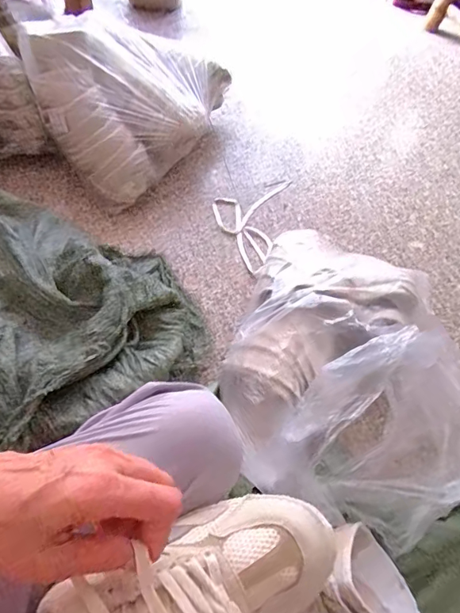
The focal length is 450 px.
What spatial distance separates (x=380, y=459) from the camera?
29.70 inches

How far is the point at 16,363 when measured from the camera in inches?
28.72

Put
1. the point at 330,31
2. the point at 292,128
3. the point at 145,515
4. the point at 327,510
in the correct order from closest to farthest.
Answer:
the point at 145,515
the point at 327,510
the point at 292,128
the point at 330,31

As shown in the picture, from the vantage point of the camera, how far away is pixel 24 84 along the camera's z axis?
0.960 meters

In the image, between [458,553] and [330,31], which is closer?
[458,553]

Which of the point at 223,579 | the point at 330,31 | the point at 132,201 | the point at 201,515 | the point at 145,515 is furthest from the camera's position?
the point at 330,31

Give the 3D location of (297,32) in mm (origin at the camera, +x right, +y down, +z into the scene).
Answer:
(247, -1010, 1643)

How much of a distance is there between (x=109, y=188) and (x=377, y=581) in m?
0.929

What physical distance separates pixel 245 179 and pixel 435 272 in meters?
0.525

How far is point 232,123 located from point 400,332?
851mm

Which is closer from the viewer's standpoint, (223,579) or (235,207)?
(223,579)

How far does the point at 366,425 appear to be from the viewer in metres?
0.854

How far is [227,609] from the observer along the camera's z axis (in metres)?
0.296

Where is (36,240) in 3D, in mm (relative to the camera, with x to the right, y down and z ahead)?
(-402, -137, 923)

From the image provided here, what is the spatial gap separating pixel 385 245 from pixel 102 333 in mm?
706

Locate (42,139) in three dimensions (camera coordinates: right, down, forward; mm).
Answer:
(-442, -393, 1050)

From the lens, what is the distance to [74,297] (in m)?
0.825

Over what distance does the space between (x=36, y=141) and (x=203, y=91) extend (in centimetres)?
42.9

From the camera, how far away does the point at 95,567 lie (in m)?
0.257

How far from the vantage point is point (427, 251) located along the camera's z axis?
108.7cm

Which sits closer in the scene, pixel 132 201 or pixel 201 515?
pixel 201 515

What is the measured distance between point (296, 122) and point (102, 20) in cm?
59.6

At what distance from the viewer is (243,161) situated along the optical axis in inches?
47.52
